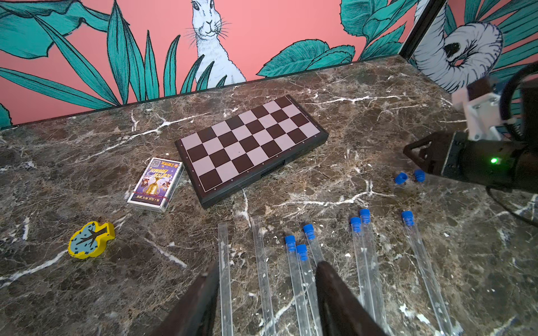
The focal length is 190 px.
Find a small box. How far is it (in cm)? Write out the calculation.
Position in the image: (155, 187)
Edge pixels: (145, 208), (167, 159)
Size in pixels = √((167 - 145)² + (208 - 159)²) = 54 px
Actual size ≈ 9.0 cm
Distance from the camera = focal length × actual size / size in pixels = 190 × 9.0 / 54 = 31.7 cm
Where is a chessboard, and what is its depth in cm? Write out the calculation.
Position in the image: (236, 151)
Edge pixels: (189, 175), (305, 111)
Size in pixels = √((305 - 189)² + (175 - 111)²) = 132 px
Actual size ≈ 27.7 cm
Distance from the camera = focal length × actual size / size in pixels = 190 × 27.7 / 132 = 39.9 cm
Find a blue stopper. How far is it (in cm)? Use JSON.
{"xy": [400, 179], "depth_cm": 35.5}
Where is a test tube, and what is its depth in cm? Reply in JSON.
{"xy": [415, 240], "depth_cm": 30.7}
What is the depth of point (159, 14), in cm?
39.8
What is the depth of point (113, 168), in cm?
36.7
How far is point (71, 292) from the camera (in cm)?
25.9
